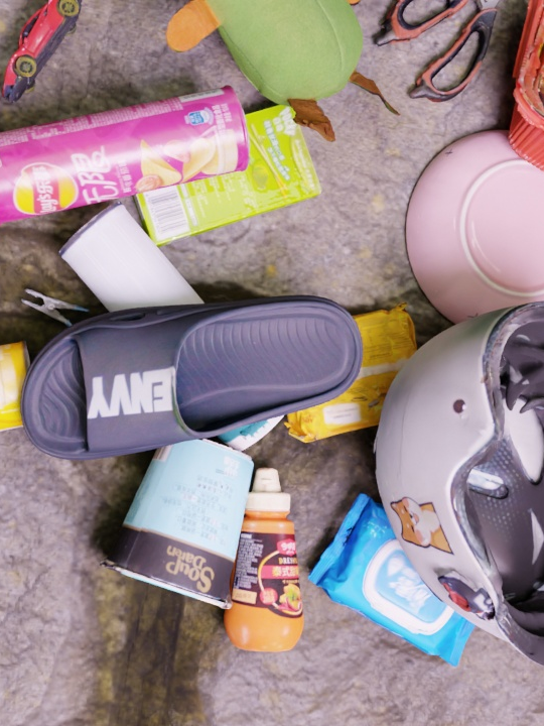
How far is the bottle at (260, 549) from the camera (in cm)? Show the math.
Edge pixels: (264, 467), (263, 652)
Actual size across the line of sight ≈ 15.5 cm
Size in the image = √((264 − 263)² + (652 − 467)²) = 185 px
Focal length ≈ 920 px
Distance = focal length × actual size ÷ size in the image = 920 × 15.5 ÷ 185 = 77.1 cm
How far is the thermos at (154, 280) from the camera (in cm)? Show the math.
Edge pixels: (86, 223), (267, 434)
Actual size across the line of sight ≈ 22.9 cm
Size in the image = √((267 − 86)² + (434 − 223)²) = 278 px
Distance = focal length × actual size ÷ size in the image = 920 × 22.9 ÷ 278 = 75.8 cm
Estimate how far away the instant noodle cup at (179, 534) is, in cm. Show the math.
Edge pixels: (215, 441), (165, 589)
Actual size across the line of sight ≈ 12.6 cm
Size in the image = √((215 − 165)² + (589 − 441)²) = 156 px
Distance = focal length × actual size ÷ size in the image = 920 × 12.6 ÷ 156 = 74.3 cm
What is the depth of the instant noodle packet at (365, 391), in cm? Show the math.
Edge pixels: (403, 304), (307, 443)
Actual size across the line of sight ≈ 14.6 cm
Size in the image = √((403 − 307)² + (443 − 304)²) = 169 px
Distance = focal length × actual size ÷ size in the image = 920 × 14.6 ÷ 169 = 79.5 cm
